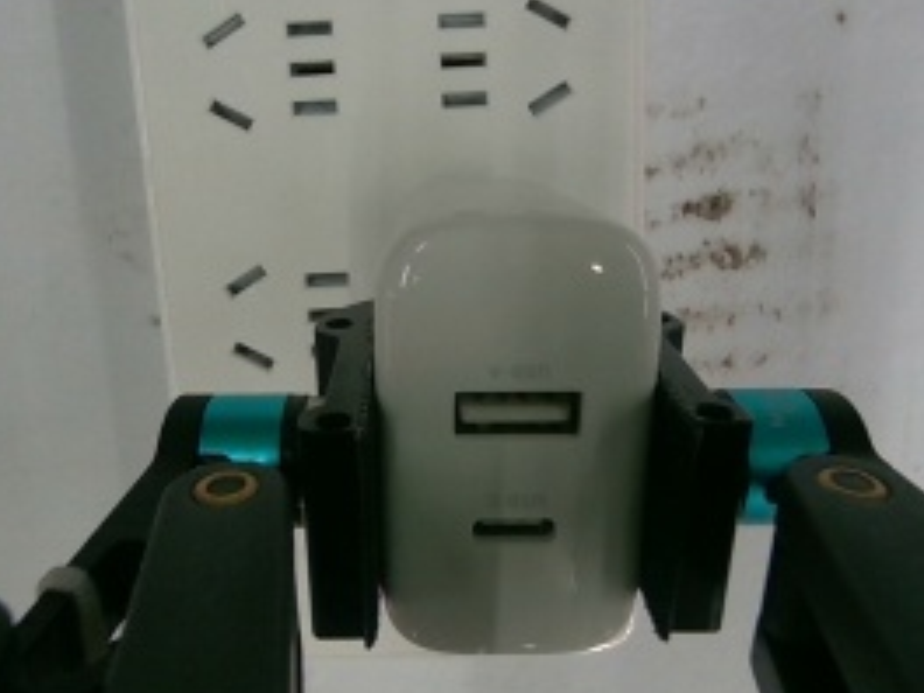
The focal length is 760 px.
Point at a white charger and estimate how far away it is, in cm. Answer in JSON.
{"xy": [519, 306], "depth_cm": 8.2}
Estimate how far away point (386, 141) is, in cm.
13.0
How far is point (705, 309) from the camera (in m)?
0.165
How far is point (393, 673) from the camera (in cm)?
18.4
